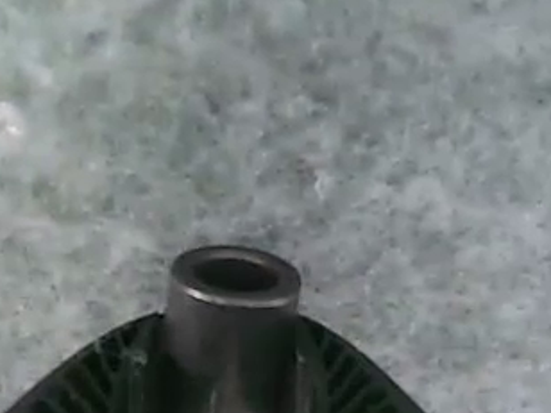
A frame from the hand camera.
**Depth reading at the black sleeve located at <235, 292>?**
10.8 centimeters.

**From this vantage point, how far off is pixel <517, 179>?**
12.5 centimeters.

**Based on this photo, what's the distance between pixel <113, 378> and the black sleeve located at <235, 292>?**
2.0 centimeters.

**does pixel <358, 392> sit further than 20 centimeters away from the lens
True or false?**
False.

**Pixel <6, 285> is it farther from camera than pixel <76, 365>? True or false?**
True.

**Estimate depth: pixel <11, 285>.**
13.0 centimeters.

